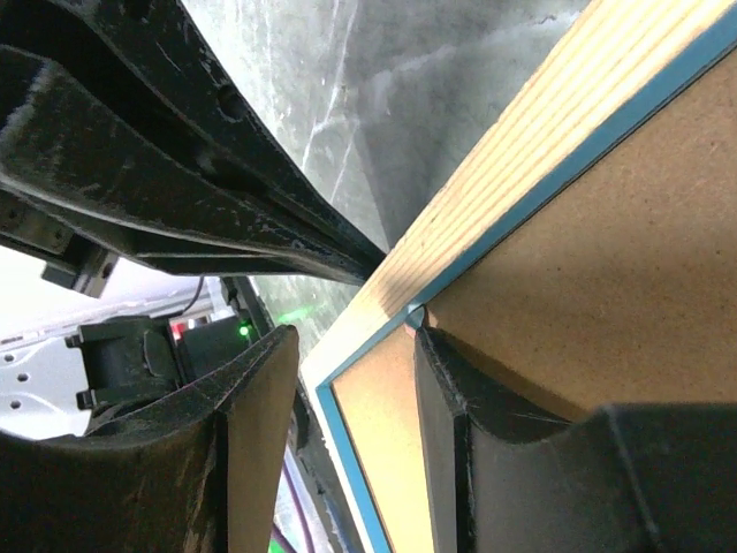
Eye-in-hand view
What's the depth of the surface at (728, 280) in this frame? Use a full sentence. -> The range from the camera to the surface at (728, 280) is 6.9 cm.
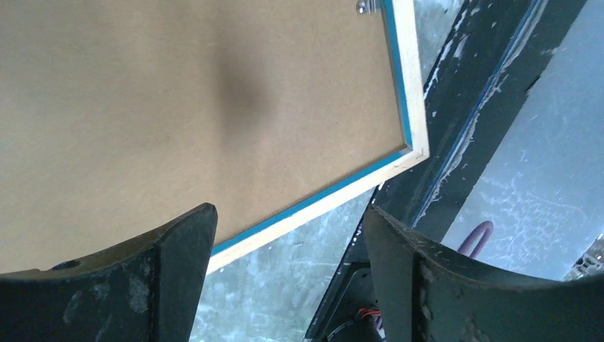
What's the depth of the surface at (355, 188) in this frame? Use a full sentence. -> The range from the camera to the surface at (355, 188) is 25.7 cm.
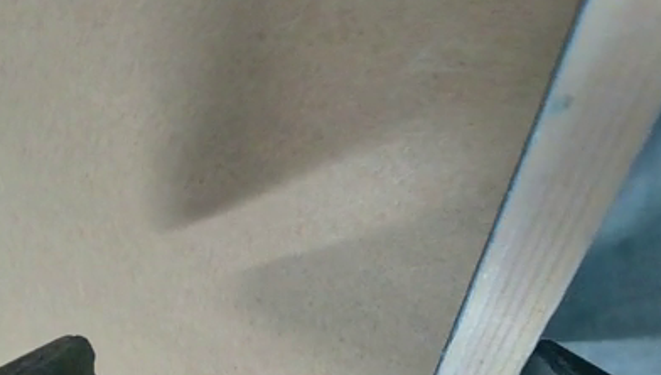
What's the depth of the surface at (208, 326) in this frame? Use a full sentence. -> The range from the camera to the surface at (208, 326) is 19.5 cm.
